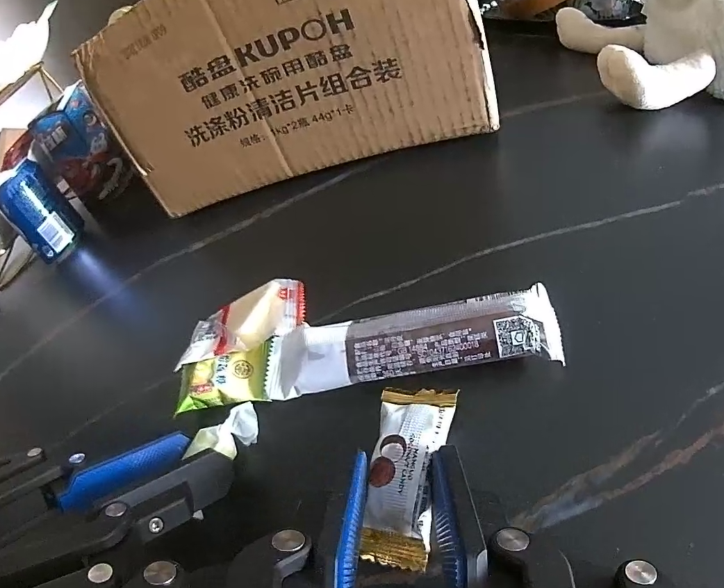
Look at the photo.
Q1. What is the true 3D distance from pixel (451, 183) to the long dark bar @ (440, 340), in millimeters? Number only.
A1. 110

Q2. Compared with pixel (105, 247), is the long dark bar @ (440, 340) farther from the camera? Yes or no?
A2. no

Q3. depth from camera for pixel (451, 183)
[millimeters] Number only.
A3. 217

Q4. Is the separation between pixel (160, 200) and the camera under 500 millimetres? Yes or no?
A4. yes

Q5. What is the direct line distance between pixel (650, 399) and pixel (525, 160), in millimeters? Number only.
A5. 146

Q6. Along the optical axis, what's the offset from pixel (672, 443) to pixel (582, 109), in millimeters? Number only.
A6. 131

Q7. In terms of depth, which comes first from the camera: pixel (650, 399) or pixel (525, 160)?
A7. pixel (650, 399)

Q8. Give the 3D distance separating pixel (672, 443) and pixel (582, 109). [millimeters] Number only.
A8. 217

